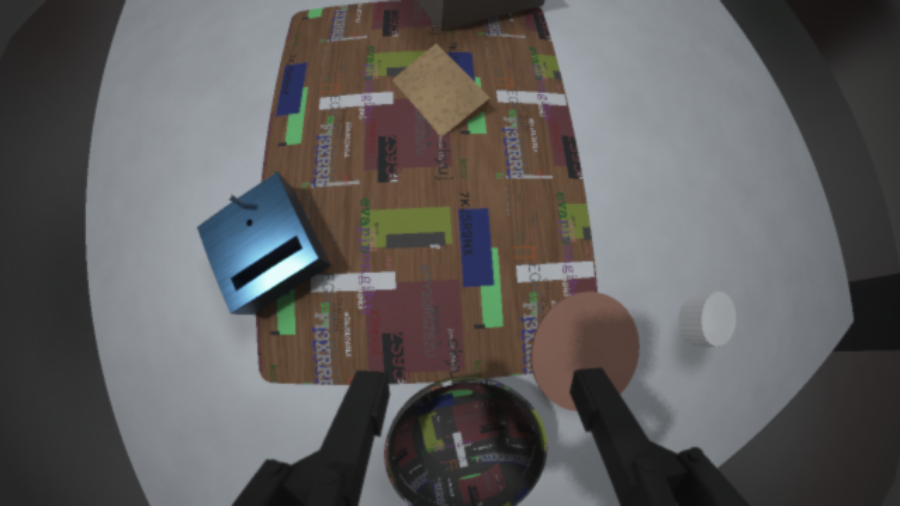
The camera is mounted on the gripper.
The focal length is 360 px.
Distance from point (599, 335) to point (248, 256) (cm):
26.5cm
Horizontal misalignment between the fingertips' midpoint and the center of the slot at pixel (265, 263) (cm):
14.0cm
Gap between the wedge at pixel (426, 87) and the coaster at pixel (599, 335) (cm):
16.0cm
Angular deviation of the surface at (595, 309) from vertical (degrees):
90 degrees
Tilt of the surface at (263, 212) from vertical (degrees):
90 degrees
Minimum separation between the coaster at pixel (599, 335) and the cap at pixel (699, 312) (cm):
4.9cm
